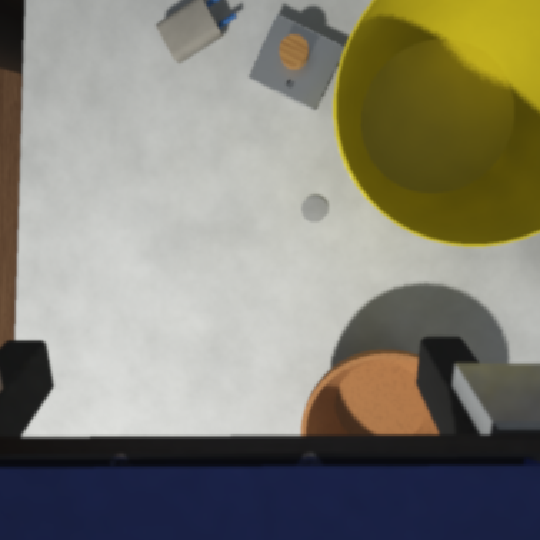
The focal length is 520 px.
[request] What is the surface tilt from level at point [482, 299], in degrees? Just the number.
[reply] 0
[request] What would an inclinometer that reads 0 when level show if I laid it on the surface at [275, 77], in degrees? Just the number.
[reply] 0
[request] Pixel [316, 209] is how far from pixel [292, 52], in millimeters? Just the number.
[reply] 131
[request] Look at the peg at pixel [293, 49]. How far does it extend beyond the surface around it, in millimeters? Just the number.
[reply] 19
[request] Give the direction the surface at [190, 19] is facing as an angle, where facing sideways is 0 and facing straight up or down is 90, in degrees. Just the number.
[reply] 90
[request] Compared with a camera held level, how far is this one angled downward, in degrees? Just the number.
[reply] 77
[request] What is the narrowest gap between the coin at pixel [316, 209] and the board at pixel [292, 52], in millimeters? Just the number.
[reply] 72
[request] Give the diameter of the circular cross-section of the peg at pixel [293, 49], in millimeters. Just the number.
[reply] 23
